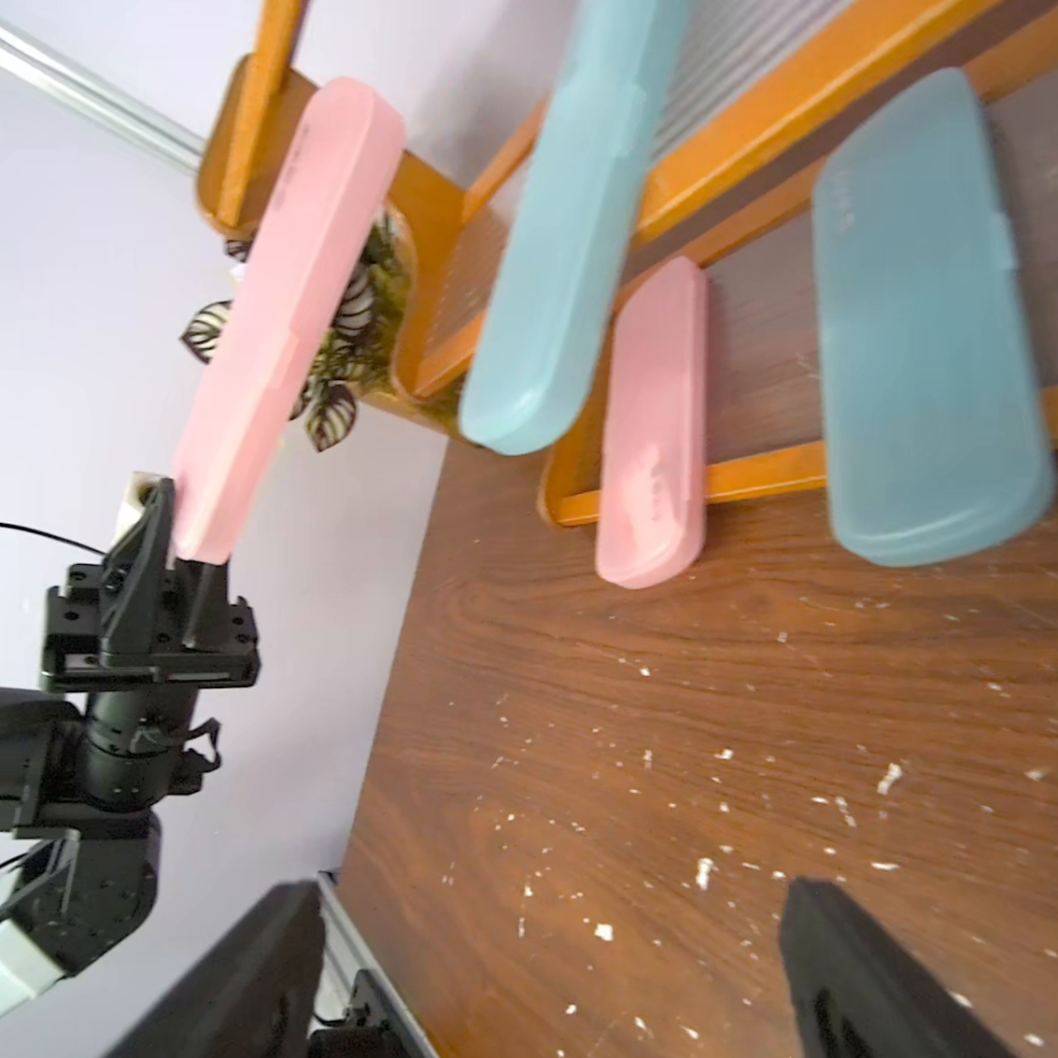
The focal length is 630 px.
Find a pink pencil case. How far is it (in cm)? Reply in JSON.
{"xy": [338, 173], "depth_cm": 26.7}
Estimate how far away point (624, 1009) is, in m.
0.340
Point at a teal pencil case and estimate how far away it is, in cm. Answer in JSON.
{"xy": [941, 476], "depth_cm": 22.9}
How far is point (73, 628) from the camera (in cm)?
32.8
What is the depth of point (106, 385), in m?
0.700
